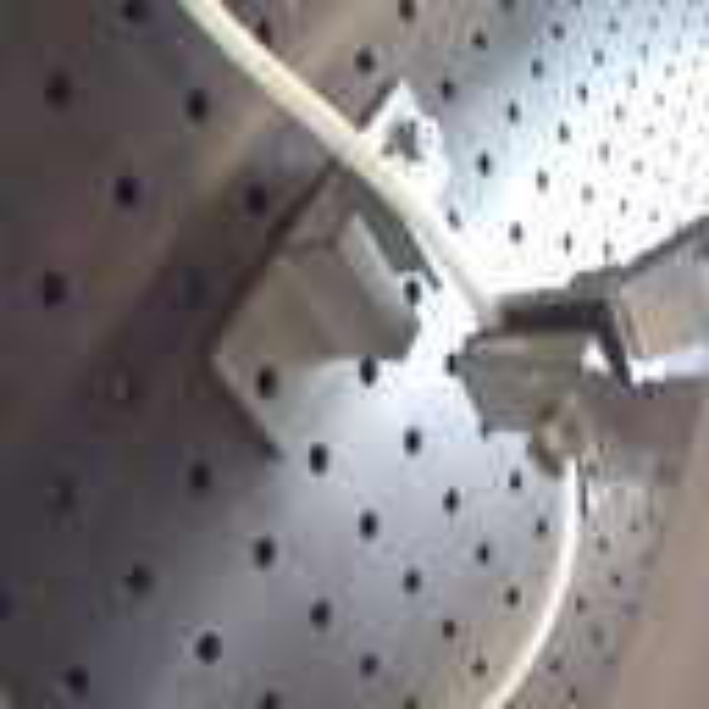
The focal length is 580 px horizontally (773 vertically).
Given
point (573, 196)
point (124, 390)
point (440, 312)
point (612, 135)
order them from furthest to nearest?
1. point (612, 135)
2. point (573, 196)
3. point (440, 312)
4. point (124, 390)

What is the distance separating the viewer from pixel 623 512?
273 mm

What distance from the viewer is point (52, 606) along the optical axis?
0.387 feet

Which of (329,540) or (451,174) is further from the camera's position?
(451,174)

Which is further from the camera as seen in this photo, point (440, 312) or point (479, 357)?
point (440, 312)

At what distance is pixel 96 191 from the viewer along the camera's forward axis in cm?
12.2

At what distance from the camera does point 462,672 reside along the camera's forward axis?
0.20 m

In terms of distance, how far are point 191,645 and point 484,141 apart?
15.6 cm

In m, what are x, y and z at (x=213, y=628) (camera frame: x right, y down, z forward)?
(-0.038, 0.053, 0.143)

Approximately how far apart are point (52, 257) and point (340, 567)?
102mm

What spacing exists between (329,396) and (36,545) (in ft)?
0.28

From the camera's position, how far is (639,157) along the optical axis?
0.28 m

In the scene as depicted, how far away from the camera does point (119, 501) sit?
12.8cm

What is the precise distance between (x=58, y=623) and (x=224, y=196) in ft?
0.29

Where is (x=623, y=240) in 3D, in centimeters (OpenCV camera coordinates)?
(12.9, -4.3, 26.4)

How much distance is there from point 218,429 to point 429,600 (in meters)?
0.09

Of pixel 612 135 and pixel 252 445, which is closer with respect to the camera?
pixel 252 445

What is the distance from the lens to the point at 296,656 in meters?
0.16

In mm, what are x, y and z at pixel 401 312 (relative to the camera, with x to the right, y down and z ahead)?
(10, -8, 139)

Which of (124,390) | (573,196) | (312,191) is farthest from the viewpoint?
(573,196)

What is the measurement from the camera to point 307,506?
0.524 feet

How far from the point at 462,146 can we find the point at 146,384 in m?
0.12

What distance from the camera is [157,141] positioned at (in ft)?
0.43
